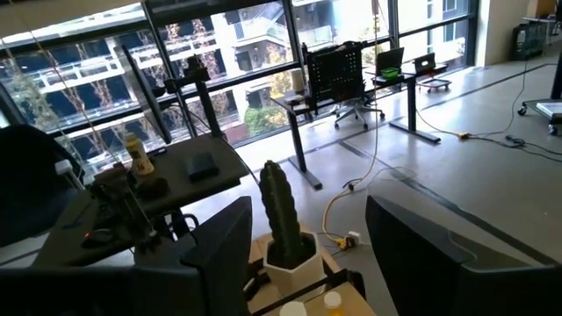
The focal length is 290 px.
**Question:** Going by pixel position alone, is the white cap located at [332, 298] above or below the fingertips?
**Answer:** below

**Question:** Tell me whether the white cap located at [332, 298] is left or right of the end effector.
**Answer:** right

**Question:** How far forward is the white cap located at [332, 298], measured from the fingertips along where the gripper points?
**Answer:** 9.8 in

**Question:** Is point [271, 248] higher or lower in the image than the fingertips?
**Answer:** lower

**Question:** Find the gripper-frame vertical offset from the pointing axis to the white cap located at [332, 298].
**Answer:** 12.2 in down

